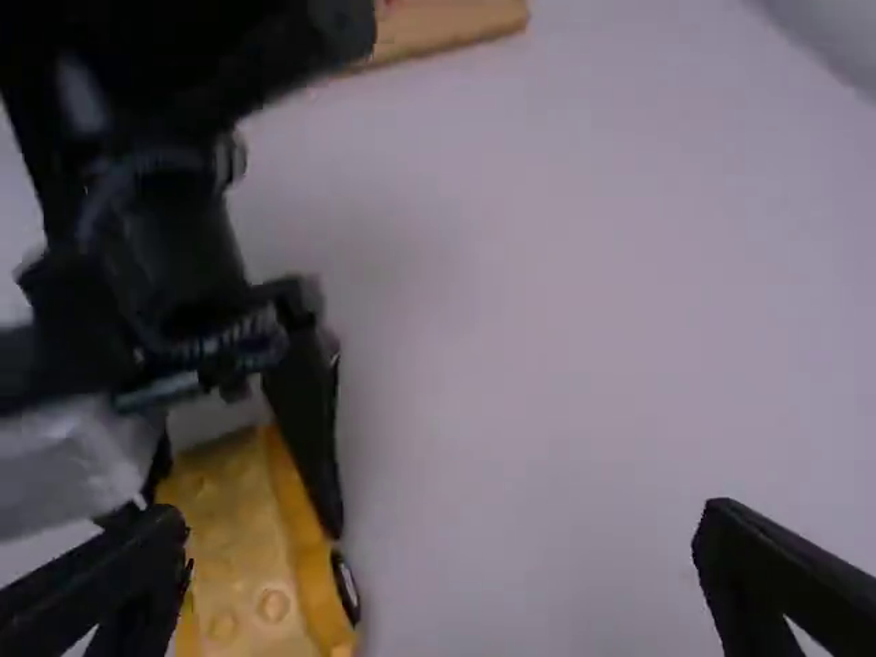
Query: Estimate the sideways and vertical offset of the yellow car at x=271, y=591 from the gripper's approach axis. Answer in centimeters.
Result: left by 5.6 centimeters, down by 8.0 centimeters
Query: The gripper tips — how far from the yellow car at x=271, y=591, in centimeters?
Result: 11.1 centimeters
